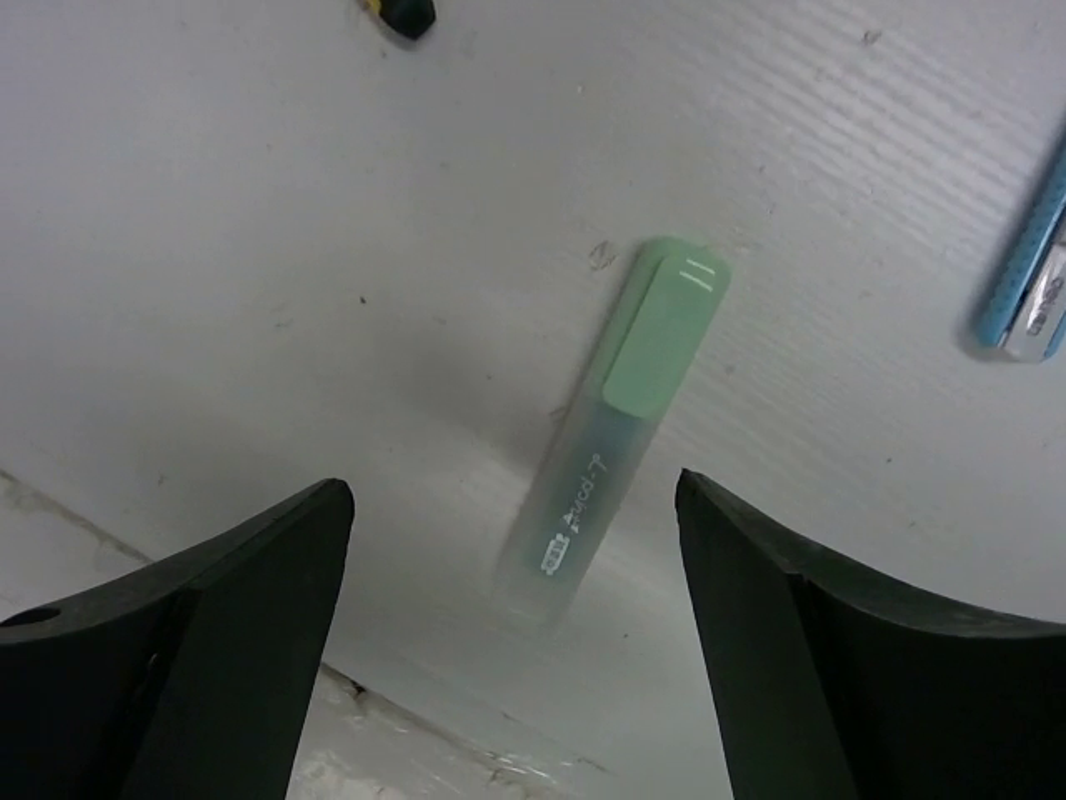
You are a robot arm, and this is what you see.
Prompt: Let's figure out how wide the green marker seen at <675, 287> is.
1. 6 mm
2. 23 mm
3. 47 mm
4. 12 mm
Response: 2. 23 mm

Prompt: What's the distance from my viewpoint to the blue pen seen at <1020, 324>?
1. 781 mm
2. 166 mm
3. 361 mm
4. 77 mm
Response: 2. 166 mm

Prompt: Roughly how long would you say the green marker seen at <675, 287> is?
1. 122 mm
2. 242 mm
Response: 1. 122 mm

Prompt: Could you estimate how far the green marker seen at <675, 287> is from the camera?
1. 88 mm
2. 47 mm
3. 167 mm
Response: 3. 167 mm

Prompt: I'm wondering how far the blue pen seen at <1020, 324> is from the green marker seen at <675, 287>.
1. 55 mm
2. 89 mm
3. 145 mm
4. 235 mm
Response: 2. 89 mm

